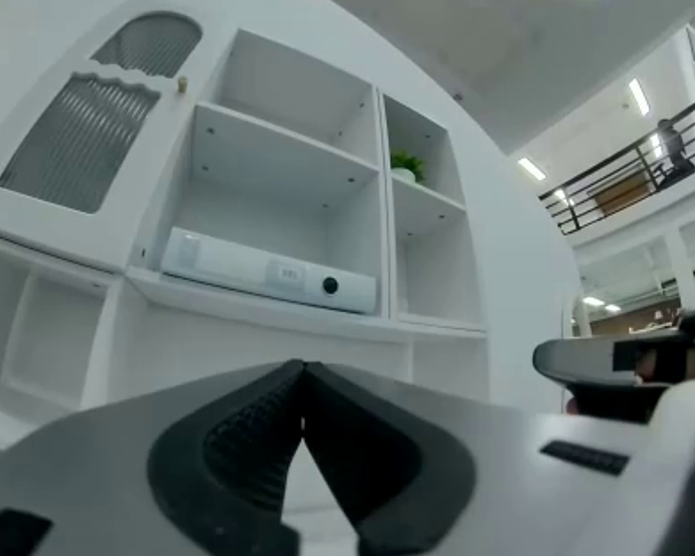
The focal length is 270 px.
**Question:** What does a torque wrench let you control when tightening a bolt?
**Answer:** It lets you control how much twisting force is applied to the bolt.

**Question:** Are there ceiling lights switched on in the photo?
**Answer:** Yes, several ceiling lights are glowing.

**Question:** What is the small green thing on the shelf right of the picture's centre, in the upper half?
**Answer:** It is a small leafy plant in a white pot.

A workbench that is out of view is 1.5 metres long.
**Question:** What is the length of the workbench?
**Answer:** The workbench is 1.5 metres long.

**Question:** The higher shelf at pixel (287,198) or pixel (139,241): which one is nearer the camera?
**Answer:** Pixel (139,241).

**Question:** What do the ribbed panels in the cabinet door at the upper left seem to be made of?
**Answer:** Ribbed glass or clear plastic

